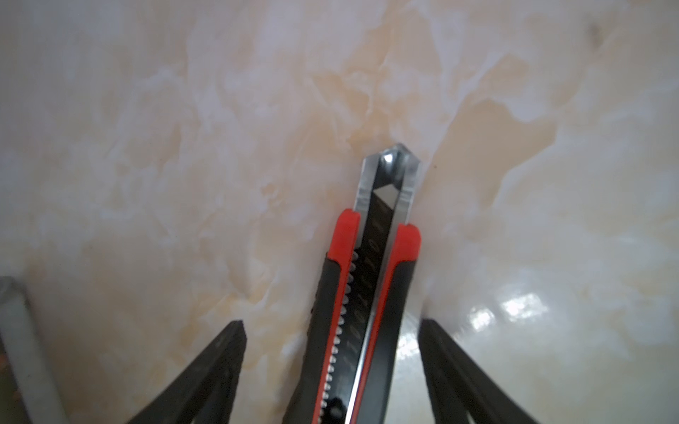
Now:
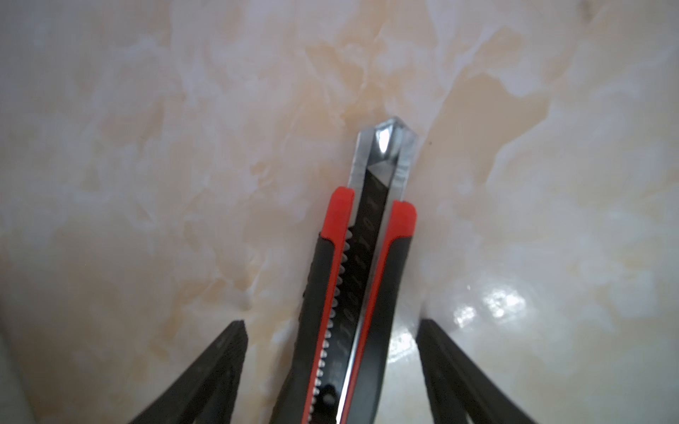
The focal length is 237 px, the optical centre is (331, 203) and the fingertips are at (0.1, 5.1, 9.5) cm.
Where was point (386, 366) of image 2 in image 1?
[391, 383]
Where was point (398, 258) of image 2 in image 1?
[402, 281]
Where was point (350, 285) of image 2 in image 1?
[356, 303]
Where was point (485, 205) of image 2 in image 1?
[491, 227]
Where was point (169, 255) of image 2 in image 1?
[186, 269]
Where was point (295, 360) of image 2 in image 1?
[303, 375]
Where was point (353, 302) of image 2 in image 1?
[359, 320]
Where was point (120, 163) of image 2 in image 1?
[142, 183]
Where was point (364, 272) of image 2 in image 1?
[370, 291]
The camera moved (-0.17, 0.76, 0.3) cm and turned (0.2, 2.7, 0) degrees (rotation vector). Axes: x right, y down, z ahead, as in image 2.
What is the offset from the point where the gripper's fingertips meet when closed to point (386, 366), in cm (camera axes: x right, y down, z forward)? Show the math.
Match in image 1: (391, 383)
Lens distortion: small
Without the rotation = (391, 383) rotated by (-0.2, -2.7, 0) degrees = (379, 382)
Parallax in y = 382 - 366 = 16 px
Pixels from centre = 382 - 203 = 179 px
Depth = (focal length * move down - pixels from centre * move ahead) / parallax = (237 * 0.76 - 179 * 0.3) / 16 = (180.12 - 53.7) / 16 = 126.42 / 16 = 7.9 cm
Right of the camera ≈ 1.8 cm
Down from the camera ≈ 5.1 cm
Offset = (right, down, depth) - fingertips = (1.8, 5.1, 7.9) - (0.1, 5.1, 9.5) = (1.7, 0.0, -1.6) cm
Between the fingers? yes
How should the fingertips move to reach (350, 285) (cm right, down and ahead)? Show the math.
Match in image 1: (356, 303)
Lens distortion: small, but non-square pixels can throw off triangulation
Estimated depth ≈ 8.5 cm
Right of the camera ≈ 0.7 cm
Down from the camera ≈ 2.7 cm
Offset = (right, down, depth) - fingertips = (0.7, 2.7, 8.5) - (0.1, 5.1, 9.5) = (0.6, -2.4, -1.0) cm
Between the fingers? no
